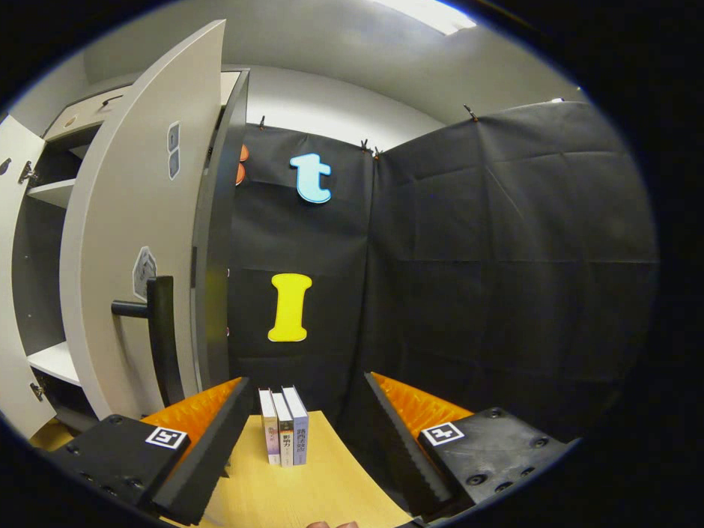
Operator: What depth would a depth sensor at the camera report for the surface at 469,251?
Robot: 29.4 inches
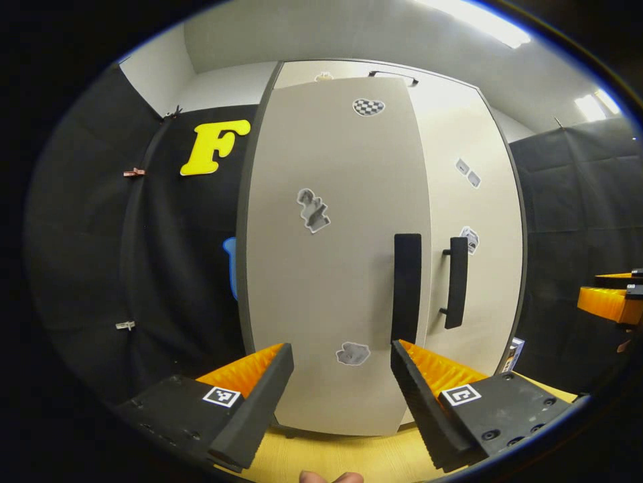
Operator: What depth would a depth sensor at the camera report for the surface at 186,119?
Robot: 30.7 inches
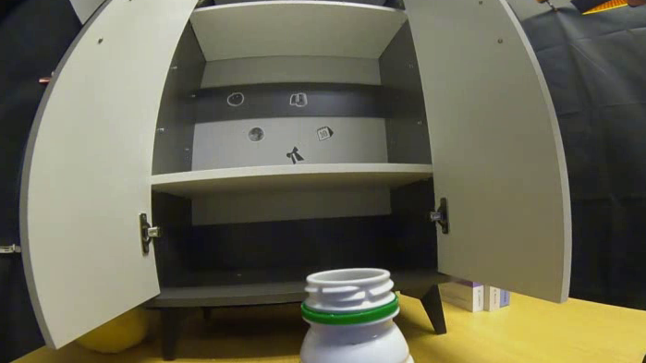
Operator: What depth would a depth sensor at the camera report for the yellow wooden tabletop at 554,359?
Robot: 9.6 inches
